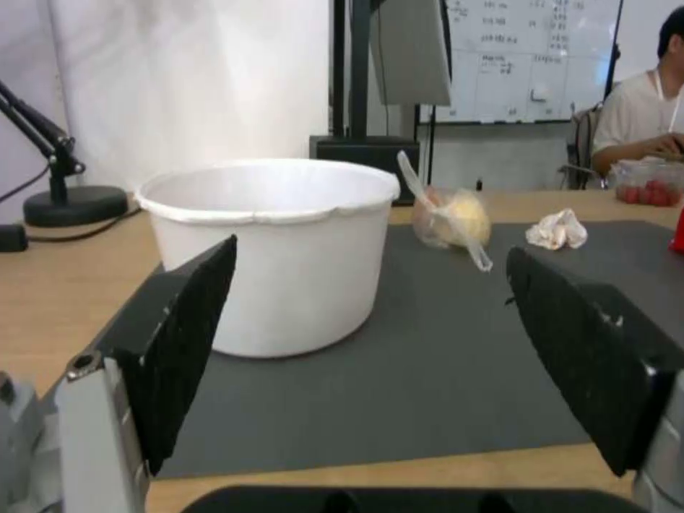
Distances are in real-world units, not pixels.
### how far is it pixel <545, 271> to pixel <135, 62>
Around 837 mm.

### What distance separates pixel <296, 285> from the camera?
Pixel <296, 285> sits about 250 mm away.

### At what distance from the camera does pixel <470, 424> appear?
I'd estimate 228 mm.

### Need depth of pixel <135, 62> from the camera.
I'd estimate 716 mm.

### How far apart, point to point, are pixel <307, 374> and pixel <296, 285>?
roughly 54 mm

### What's the z-distance of pixel <351, 219> from the camera?
250 mm.

